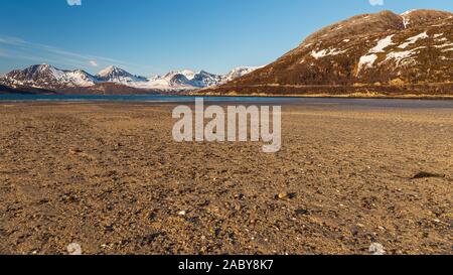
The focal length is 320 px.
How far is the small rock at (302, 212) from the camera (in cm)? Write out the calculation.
Edges: (295, 212), (308, 211)
Actual size ≈ 30.4 cm
Size in the image = √((308 - 295)² + (212 - 211)²) = 13 px
Distance from the camera = focal length · actual size / size in the image = 320 · 30.4 / 13 = 748.3 cm
